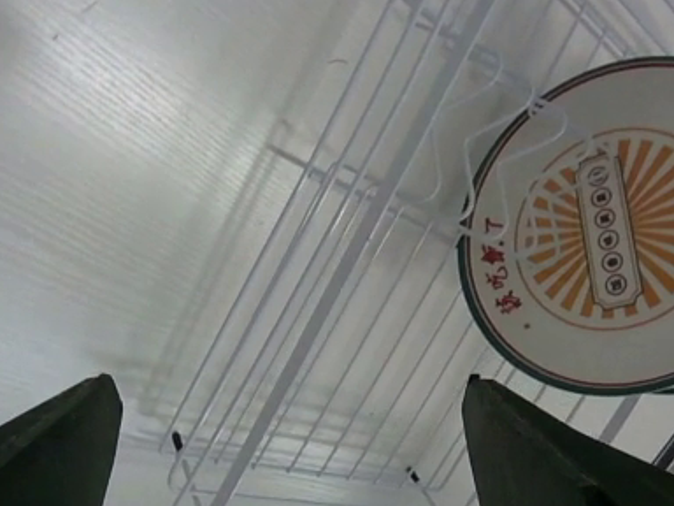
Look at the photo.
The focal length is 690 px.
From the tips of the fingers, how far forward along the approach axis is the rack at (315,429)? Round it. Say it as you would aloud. seventeen centimetres
